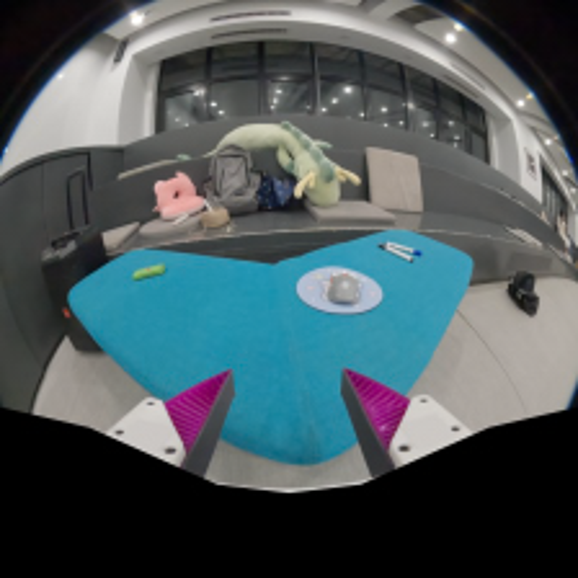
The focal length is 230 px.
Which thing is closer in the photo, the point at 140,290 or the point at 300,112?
the point at 140,290

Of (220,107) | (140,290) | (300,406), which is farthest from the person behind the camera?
(220,107)

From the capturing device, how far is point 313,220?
1103 millimetres

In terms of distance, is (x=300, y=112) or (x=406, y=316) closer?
(x=406, y=316)

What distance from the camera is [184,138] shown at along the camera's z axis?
4.938 ft

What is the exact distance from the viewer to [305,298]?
0.48 m

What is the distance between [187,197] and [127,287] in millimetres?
896

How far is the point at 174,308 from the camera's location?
1.520 feet

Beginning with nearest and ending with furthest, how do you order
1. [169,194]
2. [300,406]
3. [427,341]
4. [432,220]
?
[300,406], [427,341], [169,194], [432,220]

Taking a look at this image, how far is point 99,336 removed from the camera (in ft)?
1.22

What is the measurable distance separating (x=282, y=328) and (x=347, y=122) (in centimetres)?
208.5

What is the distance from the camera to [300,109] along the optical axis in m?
2.22

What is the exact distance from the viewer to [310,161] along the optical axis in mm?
1103

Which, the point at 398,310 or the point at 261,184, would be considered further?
the point at 261,184

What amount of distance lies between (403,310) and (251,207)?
1072 millimetres

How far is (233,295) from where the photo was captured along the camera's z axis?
1.671 ft

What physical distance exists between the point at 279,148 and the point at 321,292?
1.15 m

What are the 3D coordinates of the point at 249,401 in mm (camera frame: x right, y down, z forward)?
(-54, 153, 275)

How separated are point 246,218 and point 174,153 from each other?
1176 mm

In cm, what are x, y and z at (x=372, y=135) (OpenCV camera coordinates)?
(80.2, -146.5, 168.9)

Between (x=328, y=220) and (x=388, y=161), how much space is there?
0.81 meters

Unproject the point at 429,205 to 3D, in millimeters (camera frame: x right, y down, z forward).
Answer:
(1172, -693, 1526)

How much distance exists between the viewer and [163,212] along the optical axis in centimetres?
112.9
